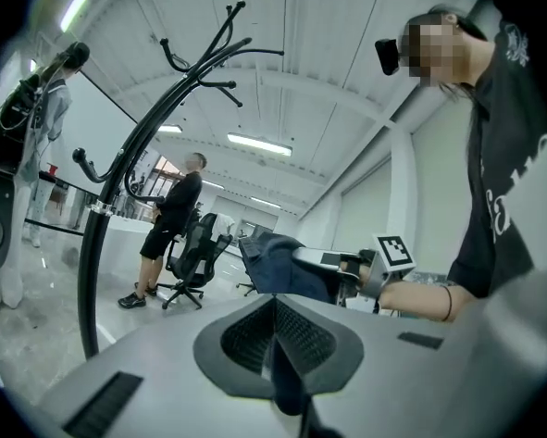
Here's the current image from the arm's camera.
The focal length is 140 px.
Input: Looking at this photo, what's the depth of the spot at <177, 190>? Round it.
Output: approx. 4 feet
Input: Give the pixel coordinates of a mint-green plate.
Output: no mint-green plate in this image
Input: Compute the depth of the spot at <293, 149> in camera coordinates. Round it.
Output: approx. 9 feet
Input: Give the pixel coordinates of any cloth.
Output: <274, 264>
